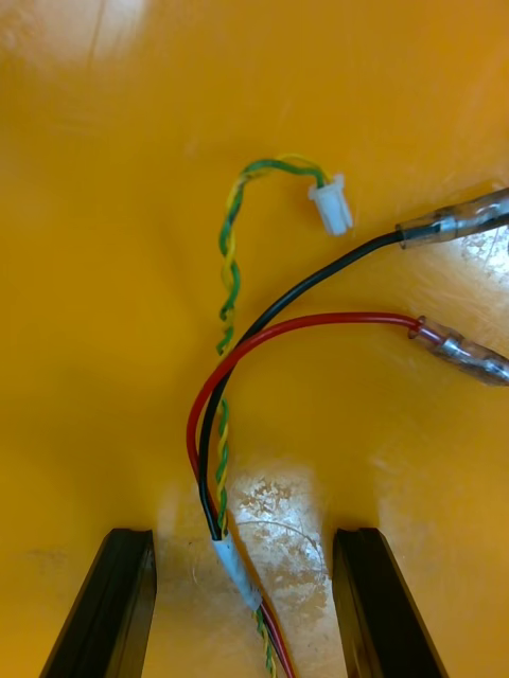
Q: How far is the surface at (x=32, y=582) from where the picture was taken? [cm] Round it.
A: 10 centimetres
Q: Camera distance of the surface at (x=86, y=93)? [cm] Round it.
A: 7 centimetres
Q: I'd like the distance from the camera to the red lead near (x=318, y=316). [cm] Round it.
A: 8 centimetres
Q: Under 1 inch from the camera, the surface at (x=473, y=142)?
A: no
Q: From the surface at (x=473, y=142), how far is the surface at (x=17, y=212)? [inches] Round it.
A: 3 inches
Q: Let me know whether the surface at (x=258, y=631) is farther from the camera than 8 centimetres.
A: yes
